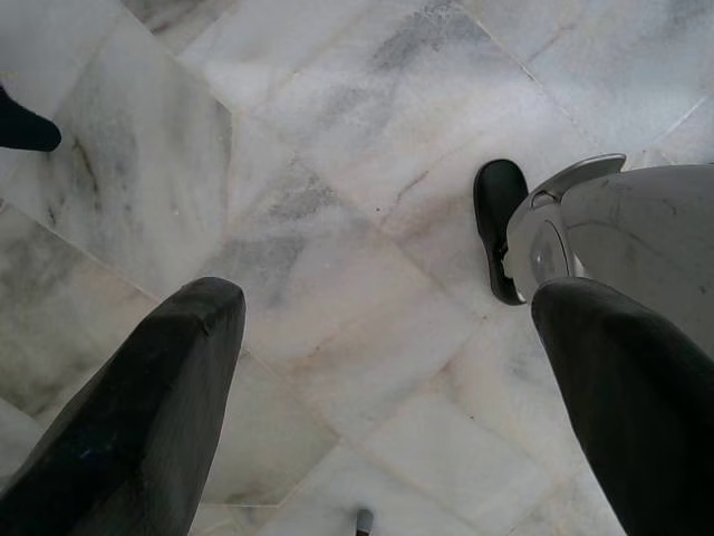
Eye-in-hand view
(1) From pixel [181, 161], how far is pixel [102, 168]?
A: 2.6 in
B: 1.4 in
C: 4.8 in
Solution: C
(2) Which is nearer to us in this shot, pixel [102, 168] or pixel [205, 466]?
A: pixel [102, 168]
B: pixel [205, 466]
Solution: B
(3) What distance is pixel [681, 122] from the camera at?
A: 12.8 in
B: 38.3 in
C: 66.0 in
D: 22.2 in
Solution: D
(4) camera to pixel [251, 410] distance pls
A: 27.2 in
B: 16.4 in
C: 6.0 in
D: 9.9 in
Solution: A
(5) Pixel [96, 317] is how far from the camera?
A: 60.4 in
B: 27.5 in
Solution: B
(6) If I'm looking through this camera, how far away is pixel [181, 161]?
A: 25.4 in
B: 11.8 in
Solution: A
